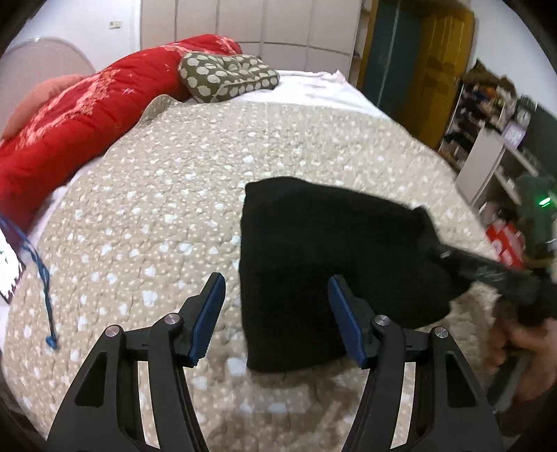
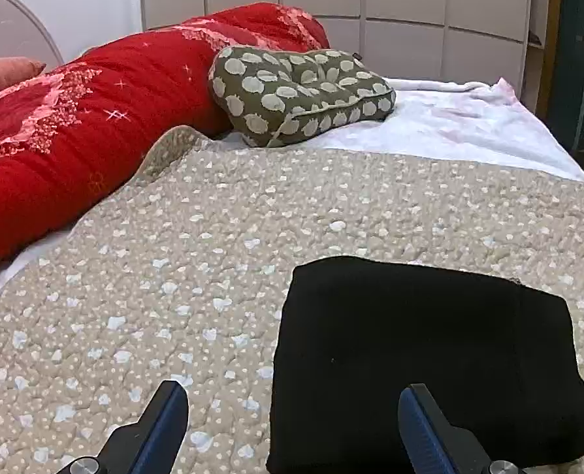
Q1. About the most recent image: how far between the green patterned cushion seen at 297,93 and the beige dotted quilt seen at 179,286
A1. approx. 45 cm

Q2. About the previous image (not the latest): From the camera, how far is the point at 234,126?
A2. approx. 40 cm

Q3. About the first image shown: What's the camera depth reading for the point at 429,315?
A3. approx. 15 cm

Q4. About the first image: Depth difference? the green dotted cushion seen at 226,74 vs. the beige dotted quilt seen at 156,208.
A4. approx. 29 cm

